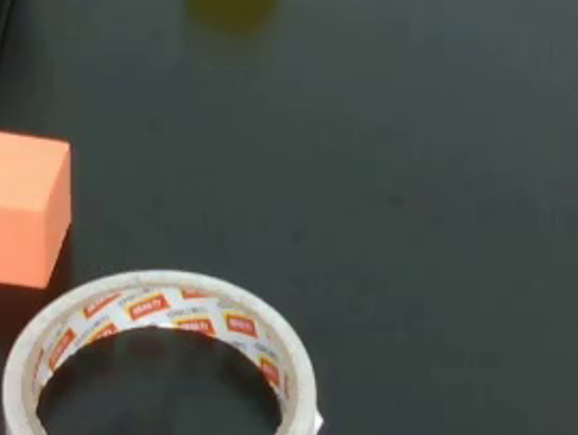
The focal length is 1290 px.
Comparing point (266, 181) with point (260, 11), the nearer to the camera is point (266, 181).
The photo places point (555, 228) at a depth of 499 millimeters.
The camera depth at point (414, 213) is 495 millimeters.
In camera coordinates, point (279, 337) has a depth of 416 millimeters.
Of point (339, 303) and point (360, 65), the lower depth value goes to point (339, 303).
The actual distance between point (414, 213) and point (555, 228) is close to 55 millimeters.
